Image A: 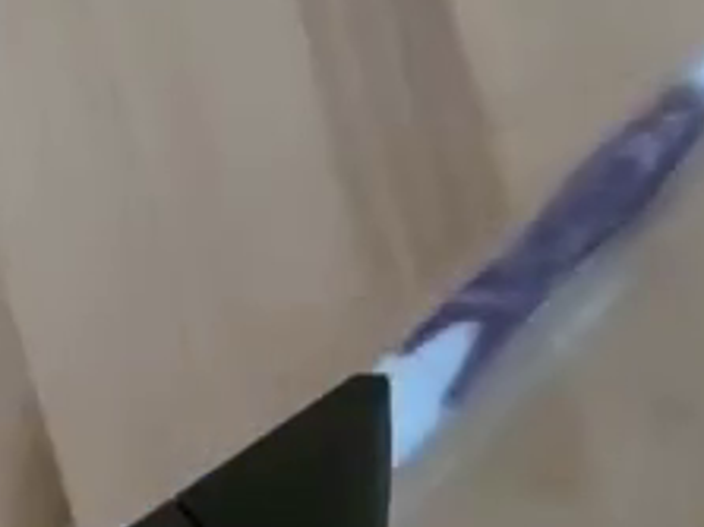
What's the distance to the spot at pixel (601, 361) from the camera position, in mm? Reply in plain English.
Maybe 160 millimeters.

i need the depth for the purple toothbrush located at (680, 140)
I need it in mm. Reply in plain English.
It's roughly 152 millimeters from the lens.

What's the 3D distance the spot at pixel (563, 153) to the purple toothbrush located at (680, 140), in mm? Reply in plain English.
~18 millimeters

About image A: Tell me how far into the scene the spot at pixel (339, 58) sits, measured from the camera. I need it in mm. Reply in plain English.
The camera is 171 millimeters from the spot at pixel (339, 58).

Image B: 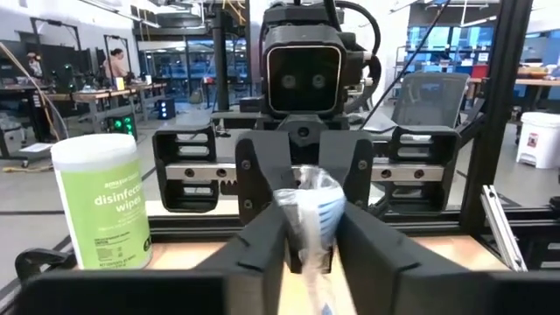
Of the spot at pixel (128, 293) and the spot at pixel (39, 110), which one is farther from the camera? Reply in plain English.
The spot at pixel (39, 110) lies farther out.

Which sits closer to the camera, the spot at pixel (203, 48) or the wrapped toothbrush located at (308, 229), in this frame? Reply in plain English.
Pretty sure it's the wrapped toothbrush located at (308, 229).

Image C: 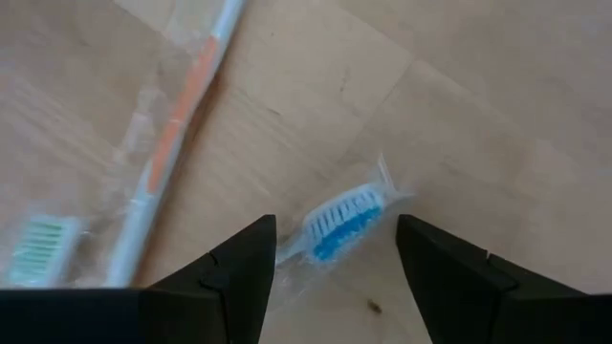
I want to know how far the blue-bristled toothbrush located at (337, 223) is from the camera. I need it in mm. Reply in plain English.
110 millimeters or so.

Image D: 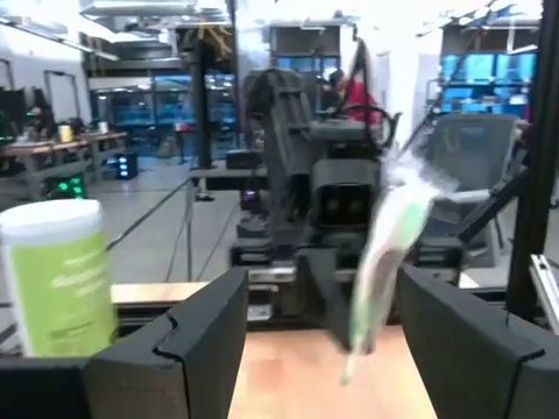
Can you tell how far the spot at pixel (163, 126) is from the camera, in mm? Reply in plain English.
5600 millimeters or so.

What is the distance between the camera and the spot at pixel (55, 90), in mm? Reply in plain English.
That's 5090 millimeters.

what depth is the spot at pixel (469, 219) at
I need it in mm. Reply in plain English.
Approximately 543 millimeters.

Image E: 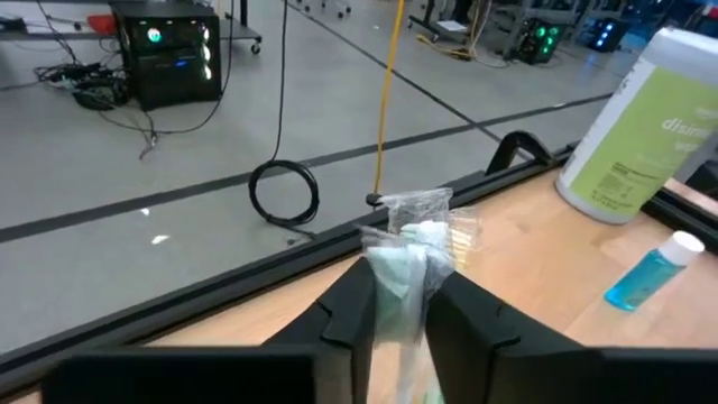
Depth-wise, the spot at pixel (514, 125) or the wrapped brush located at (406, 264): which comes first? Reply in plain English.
Going with the wrapped brush located at (406, 264).

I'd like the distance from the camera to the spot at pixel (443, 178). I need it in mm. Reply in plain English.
The depth is 2034 millimeters.

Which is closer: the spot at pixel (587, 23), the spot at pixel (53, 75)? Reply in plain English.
The spot at pixel (53, 75), I think.

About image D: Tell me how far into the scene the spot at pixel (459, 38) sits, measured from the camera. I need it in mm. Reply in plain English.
It's 5133 millimeters away.

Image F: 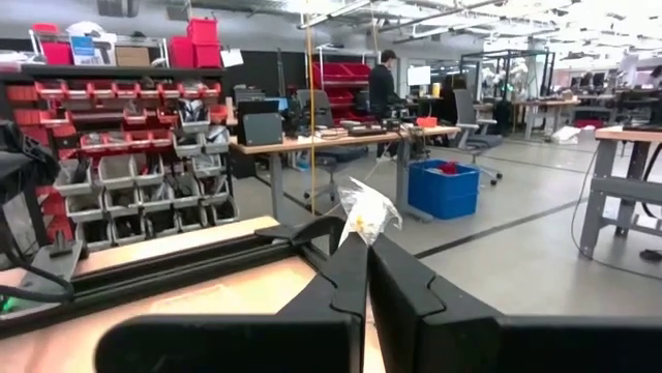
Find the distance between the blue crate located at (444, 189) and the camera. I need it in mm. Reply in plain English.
Close to 2738 millimeters.

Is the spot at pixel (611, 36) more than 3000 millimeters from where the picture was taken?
yes

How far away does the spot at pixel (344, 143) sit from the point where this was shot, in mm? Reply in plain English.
2250 millimeters, roughly.

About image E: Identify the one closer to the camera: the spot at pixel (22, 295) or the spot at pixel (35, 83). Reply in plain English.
Should be the spot at pixel (22, 295).

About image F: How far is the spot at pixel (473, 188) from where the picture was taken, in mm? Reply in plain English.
That's 2888 millimeters.

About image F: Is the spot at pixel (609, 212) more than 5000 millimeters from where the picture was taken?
no

